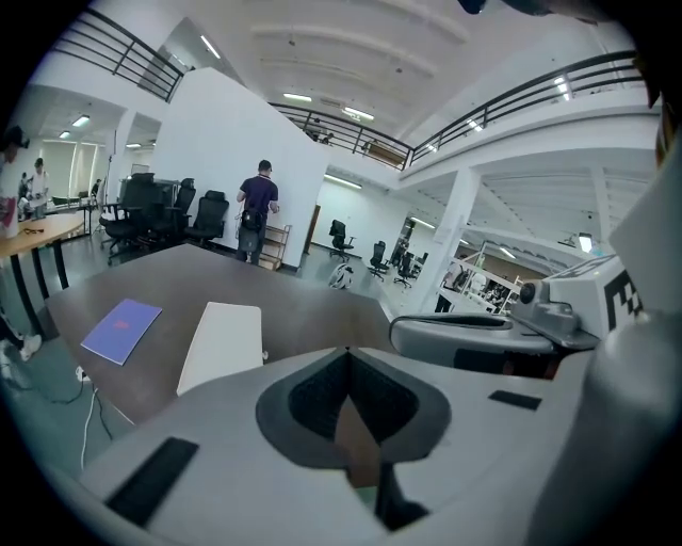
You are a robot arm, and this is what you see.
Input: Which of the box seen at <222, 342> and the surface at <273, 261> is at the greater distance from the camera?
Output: surface at <273, 261>
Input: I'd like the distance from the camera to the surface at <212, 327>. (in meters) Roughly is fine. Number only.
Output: 0.3
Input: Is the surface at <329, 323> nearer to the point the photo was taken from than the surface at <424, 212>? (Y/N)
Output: Y
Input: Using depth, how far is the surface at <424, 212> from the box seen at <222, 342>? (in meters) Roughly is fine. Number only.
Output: 6.2
